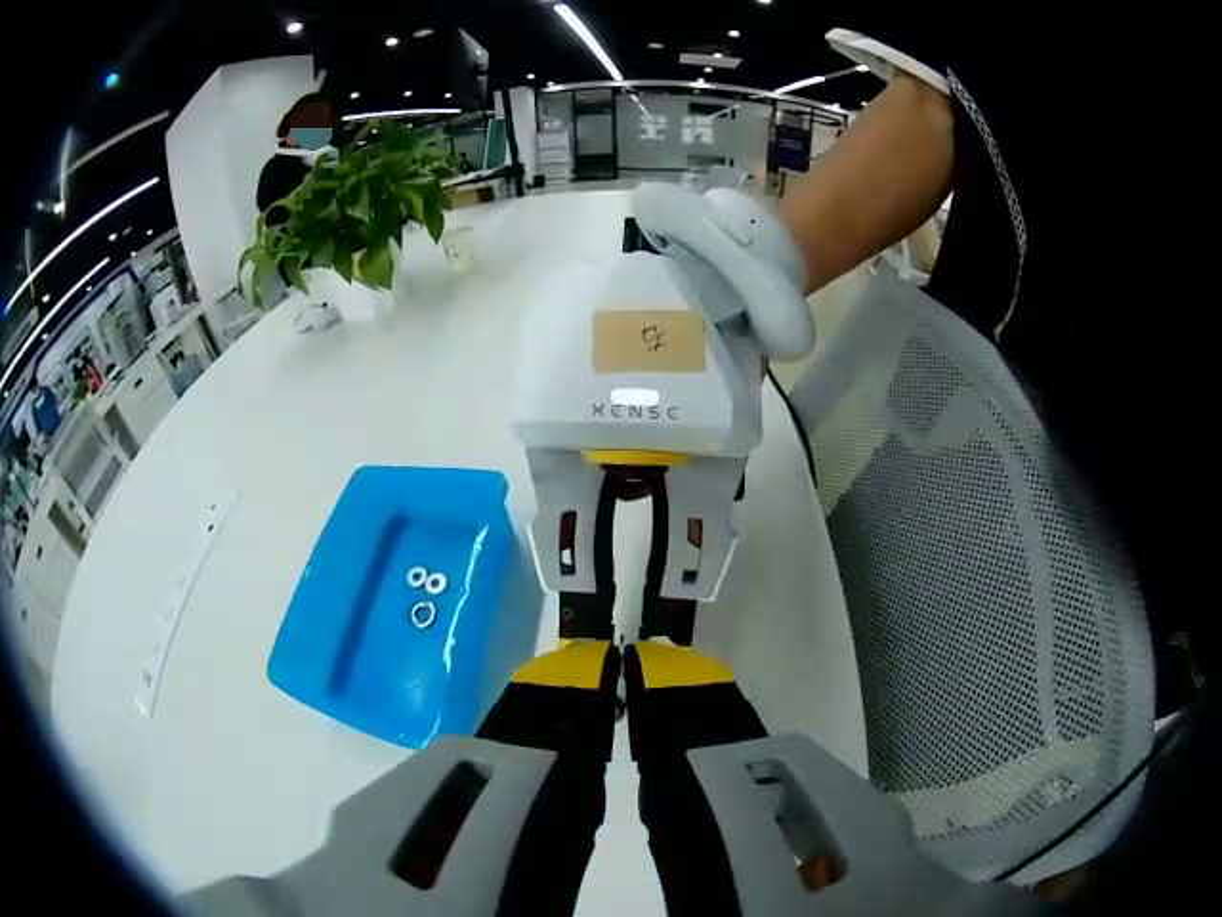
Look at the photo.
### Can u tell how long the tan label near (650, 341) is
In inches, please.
around 1.0 in

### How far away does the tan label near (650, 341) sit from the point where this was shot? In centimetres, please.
around 8.7 cm

